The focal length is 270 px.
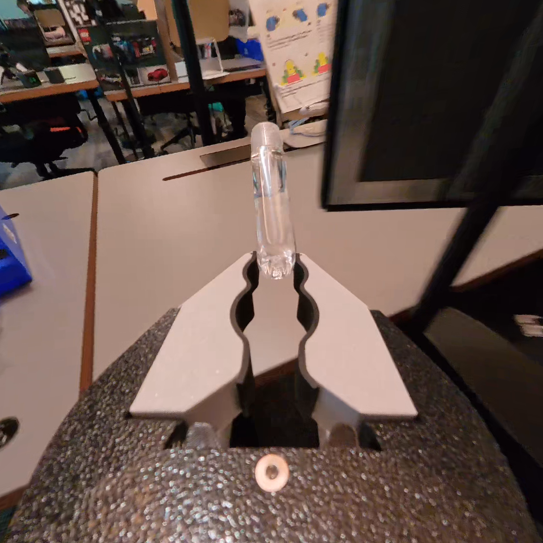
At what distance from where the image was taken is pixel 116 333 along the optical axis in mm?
364

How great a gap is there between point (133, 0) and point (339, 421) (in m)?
2.037

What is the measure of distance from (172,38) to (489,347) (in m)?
1.954

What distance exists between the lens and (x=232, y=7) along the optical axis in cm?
159.1

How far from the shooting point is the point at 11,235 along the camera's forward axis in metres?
0.510

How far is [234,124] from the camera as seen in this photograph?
259.4 cm

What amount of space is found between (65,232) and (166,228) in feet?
0.672

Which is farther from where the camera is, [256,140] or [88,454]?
[256,140]

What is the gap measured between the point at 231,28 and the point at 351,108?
78.09 inches

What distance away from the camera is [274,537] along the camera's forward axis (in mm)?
40

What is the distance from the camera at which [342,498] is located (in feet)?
0.146

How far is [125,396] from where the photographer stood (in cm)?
6.6

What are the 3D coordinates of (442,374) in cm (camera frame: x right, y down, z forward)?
(4.6, 2.8, 7.2)

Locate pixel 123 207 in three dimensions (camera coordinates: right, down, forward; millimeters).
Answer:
(-325, -140, 613)

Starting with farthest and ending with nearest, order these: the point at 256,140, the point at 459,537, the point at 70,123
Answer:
1. the point at 70,123
2. the point at 256,140
3. the point at 459,537

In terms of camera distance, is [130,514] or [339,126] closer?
[130,514]

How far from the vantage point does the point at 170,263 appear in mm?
463

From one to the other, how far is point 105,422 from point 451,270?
29.3 cm

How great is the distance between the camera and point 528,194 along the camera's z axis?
0.238 m

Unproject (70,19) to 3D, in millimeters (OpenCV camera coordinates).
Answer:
(-1393, -1746, 2009)

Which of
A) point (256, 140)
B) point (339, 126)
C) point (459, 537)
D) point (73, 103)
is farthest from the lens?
point (73, 103)

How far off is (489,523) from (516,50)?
0.248 metres

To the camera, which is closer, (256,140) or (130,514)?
(130,514)
